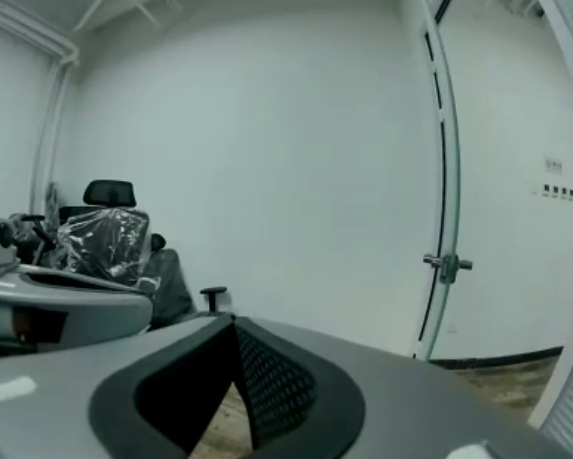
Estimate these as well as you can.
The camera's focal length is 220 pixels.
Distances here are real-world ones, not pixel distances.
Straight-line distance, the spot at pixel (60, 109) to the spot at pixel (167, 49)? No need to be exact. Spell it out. one hundred forty-one centimetres
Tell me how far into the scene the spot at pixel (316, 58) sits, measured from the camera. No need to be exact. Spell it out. one hundred thirty-nine centimetres
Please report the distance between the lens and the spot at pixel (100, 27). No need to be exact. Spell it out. one hundred fifty-four centimetres
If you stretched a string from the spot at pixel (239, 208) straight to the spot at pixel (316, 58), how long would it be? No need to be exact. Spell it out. one hundred twenty-three centimetres
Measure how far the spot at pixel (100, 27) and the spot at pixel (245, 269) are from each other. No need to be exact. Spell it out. three hundred forty-three centimetres
